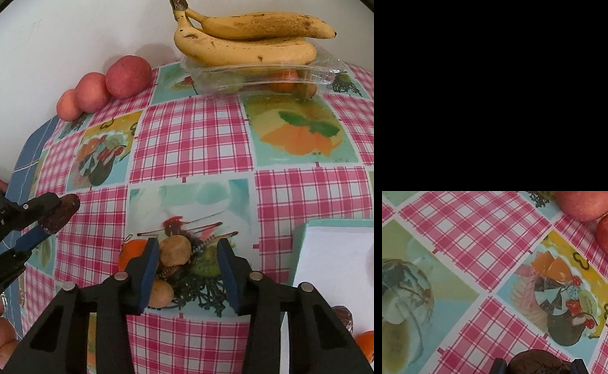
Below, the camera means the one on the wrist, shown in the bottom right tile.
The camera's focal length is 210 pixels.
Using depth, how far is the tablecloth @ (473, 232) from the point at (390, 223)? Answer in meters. Approximately 0.082 meters.
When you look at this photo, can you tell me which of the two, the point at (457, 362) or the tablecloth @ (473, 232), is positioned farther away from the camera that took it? The tablecloth @ (473, 232).
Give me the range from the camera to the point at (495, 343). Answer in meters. Estimated at 0.162 meters.
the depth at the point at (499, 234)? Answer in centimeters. Somewhere near 20.2 centimeters.
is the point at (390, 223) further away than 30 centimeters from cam No.
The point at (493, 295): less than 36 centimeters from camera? Yes.
